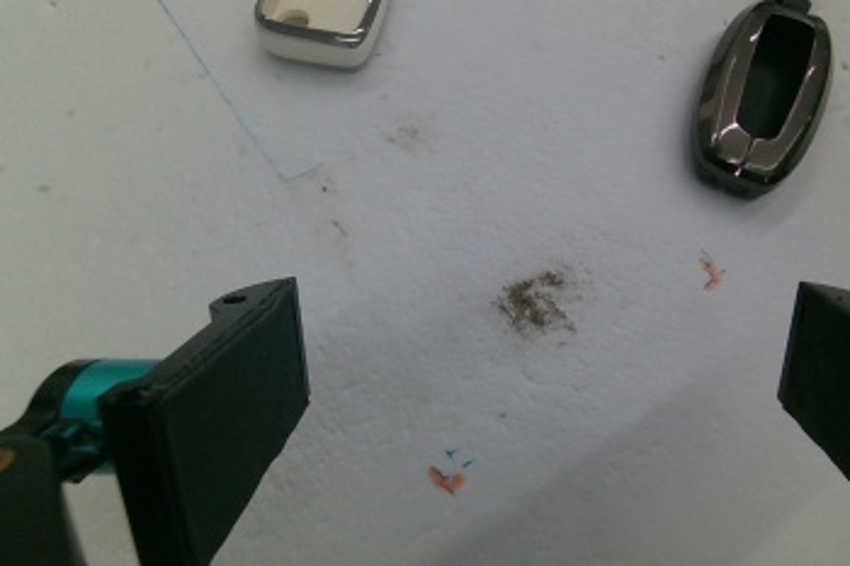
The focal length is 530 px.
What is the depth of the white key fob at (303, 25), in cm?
18.0
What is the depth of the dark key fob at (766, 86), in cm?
17.4
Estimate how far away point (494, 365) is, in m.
0.14
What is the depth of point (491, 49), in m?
0.20
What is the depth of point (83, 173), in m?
0.17
